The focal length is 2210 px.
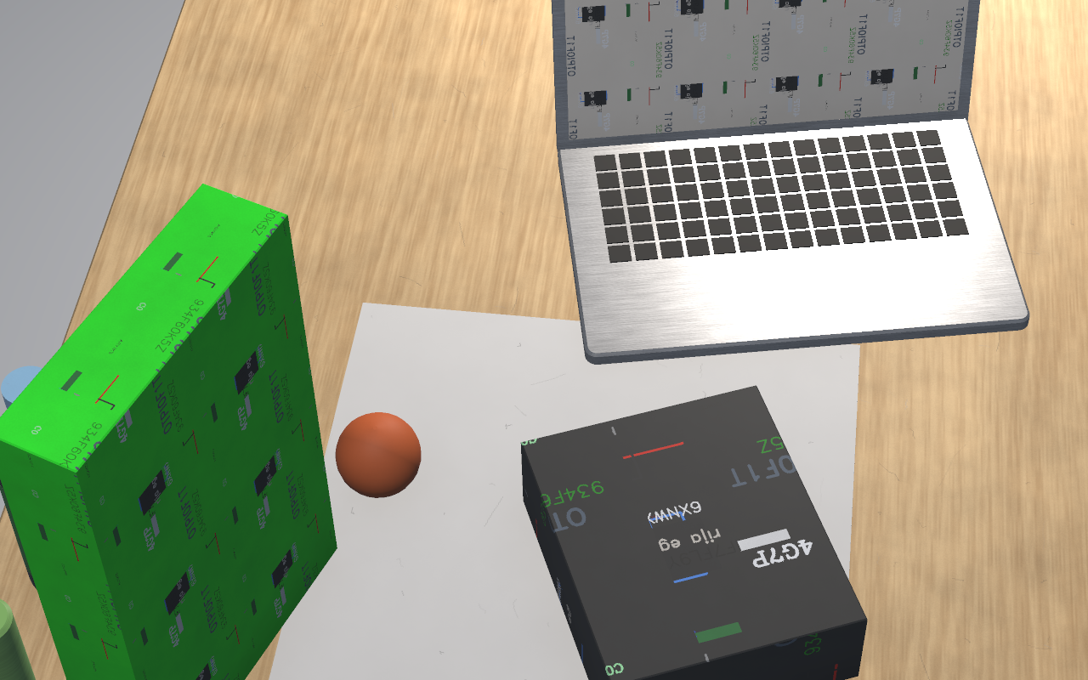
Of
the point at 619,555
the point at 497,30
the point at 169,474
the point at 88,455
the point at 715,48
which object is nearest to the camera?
the point at 88,455

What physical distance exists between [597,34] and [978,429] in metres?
0.399

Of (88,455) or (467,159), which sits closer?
(88,455)

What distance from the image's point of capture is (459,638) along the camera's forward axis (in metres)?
1.398

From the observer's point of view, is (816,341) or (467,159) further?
(467,159)

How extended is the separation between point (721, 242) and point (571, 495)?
0.965 ft

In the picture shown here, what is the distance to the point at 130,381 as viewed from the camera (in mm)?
1134

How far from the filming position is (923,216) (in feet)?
5.313

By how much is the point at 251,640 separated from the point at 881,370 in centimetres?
48.0

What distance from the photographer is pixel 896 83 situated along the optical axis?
166.3cm

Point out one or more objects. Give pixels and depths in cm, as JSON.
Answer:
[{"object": "box", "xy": [691, 548], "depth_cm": 136.3}]

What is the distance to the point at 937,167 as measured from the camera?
165.3 centimetres

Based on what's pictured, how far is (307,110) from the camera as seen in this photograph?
172.7 centimetres

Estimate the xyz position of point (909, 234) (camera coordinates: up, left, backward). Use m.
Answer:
(0.077, -0.266, -1.608)

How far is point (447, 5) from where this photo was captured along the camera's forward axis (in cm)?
180.7

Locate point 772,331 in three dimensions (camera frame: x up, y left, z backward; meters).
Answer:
(0.006, -0.160, -1.549)

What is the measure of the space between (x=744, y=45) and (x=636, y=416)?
34.3cm

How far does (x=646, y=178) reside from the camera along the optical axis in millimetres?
1652
